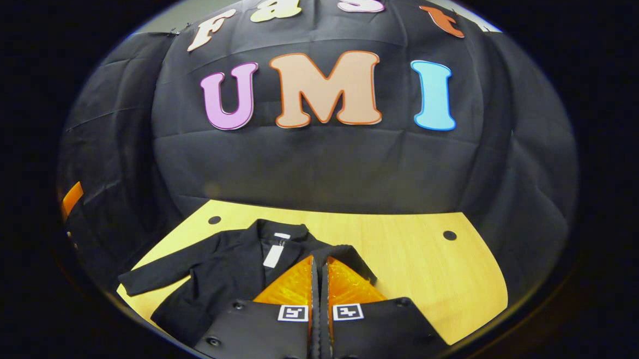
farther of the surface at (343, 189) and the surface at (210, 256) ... The surface at (343, 189).
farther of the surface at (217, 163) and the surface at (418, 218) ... The surface at (217, 163).
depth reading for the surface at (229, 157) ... 68.8 cm.
